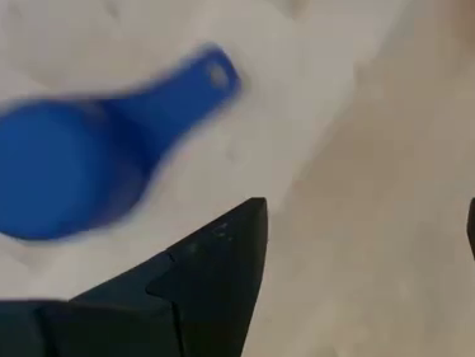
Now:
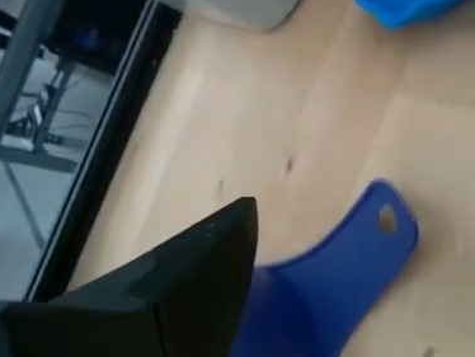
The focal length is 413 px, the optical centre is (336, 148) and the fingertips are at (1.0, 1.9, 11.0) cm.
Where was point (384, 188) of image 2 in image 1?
[219, 55]
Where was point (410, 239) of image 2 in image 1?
[231, 89]
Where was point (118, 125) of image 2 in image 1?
out of view
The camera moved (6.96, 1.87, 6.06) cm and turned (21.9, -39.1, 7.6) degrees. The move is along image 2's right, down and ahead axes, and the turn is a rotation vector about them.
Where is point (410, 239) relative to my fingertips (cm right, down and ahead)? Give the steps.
Same point in image 1: (231, 89)
Lens distortion: small
With the camera's turn undone = (231, 89) rotated by (-21.9, 39.1, -7.6) degrees = (535, 252)
Parallax in x = 535 - 410 = 125 px
Pixels from centre = 535 - 336 = 199 px
Depth = (focal length * move right - pixels from centre * move ahead) / parallax = (413 * 6.96 - 199 * 6.06) / 125 = (2874.48 - 1205.94) / 125 = 1668.54 / 125 = 13.3 cm
Right of the camera = (x - centre x) * depth / focal length = (410 - 336) * 13.3 / 413 = 2.4 cm
Down from the camera = (y - centre y) * depth / focal length = (239 - 148) * 13.3 / 413 = 2.9 cm
From the fingertips = (right, down, depth) - fingertips = (2.4, 2.9, 13.3) - (1.0, 1.9, 11.0) = (1.4, 1.0, 2.3) cm
Would closing now pinch that exact spot? no
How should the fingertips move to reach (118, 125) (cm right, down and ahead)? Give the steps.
Same point in image 1: out of view, so can't triangulate
Depth: about 30.2 cm
Right of the camera = (x - centre x) * depth / focal length = (118 - 336) * 30.2 / 413 = -15.9 cm
Down from the camera = (y - centre y) * depth / focal length = (125 - 148) * 30.2 / 413 = -1.7 cm
From the fingertips = (right, down, depth) - fingertips = (-15.9, -1.7, 30.2) - (1.0, 1.9, 11.0) = (-16.9, -3.6, 19.2) cm
Would closing now pinch that exact spot? no
